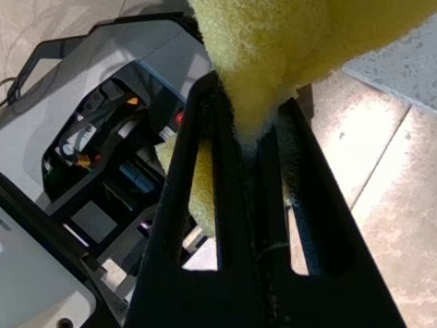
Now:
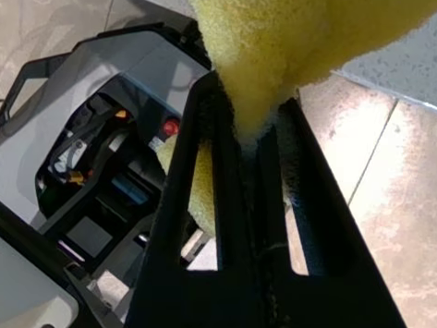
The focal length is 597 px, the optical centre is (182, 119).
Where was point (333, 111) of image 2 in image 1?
[345, 112]
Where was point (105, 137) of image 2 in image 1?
[115, 122]
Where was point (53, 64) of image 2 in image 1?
[68, 45]
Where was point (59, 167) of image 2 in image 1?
[67, 150]
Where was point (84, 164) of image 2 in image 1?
[92, 149]
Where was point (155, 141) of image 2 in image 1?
[166, 131]
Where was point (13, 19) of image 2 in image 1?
out of view
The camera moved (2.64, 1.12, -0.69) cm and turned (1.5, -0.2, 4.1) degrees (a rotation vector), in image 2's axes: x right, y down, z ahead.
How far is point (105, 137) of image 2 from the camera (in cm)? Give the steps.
Same point in image 1: (115, 122)
Lens distortion: small
Corrected for the turn = (115, 122) rotated by (-1.5, 0.2, -4.1) degrees = (118, 142)
Disparity in x = 118 - 105 = 13 px
Pixels from centre = 118 - 182 = -64 px
Depth = (focal length * move right - pixels from centre * move ahead) / disparity = (597 * 2.64 - (-64) * (-0.69)) / 13 = (1576.08 - 44.16) / 13 = 1531.92 / 13 = 117.8 cm
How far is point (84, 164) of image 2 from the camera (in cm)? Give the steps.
Same point in image 1: (92, 149)
Lens distortion: small
Corrected for the turn = (92, 149) rotated by (-1.5, 0.2, -4.1) degrees = (97, 171)
Disparity in x = 97 - 84 = 13 px
Pixels from centre = 97 - 182 = -85 px
Depth = (focal length * move right - pixels from centre * move ahead) / disparity = (597 * 2.64 - (-85) * (-0.69)) / 13 = (1576.08 - 58.65) / 13 = 1517.43 / 13 = 116.7 cm
